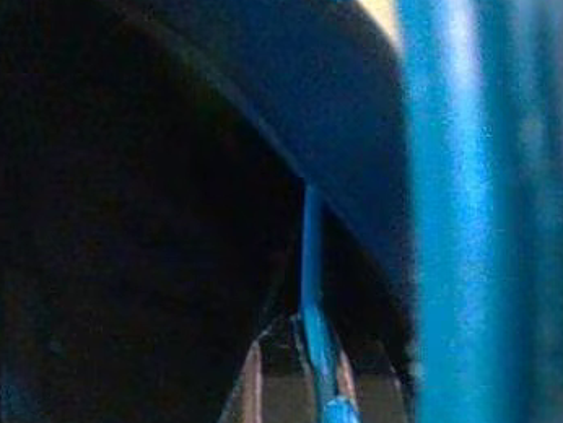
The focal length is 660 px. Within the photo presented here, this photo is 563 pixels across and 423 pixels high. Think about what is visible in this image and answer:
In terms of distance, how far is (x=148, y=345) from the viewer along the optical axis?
4.26 inches

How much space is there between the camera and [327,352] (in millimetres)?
73

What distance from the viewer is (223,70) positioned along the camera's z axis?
0.257 ft

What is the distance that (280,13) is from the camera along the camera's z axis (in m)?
0.074

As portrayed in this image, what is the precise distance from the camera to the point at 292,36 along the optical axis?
0.241 feet

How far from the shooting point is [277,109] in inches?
3.13

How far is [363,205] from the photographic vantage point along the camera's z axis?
0.239 feet

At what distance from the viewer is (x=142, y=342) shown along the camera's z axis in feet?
0.354

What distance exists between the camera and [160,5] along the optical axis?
0.256 feet
